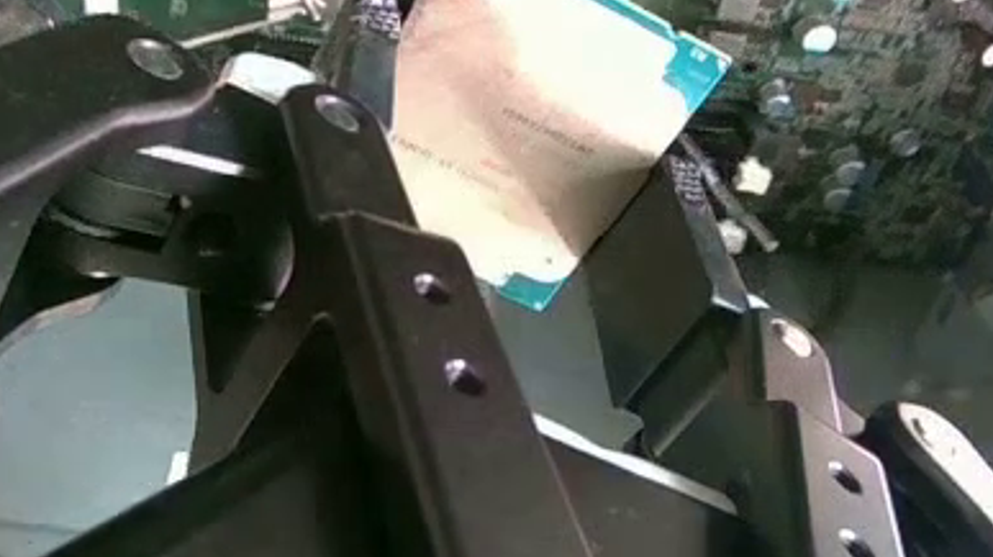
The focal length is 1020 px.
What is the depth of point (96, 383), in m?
0.228
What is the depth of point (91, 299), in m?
0.107
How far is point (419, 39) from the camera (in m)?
0.143
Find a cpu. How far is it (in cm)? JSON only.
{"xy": [555, 129], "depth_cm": 14.8}
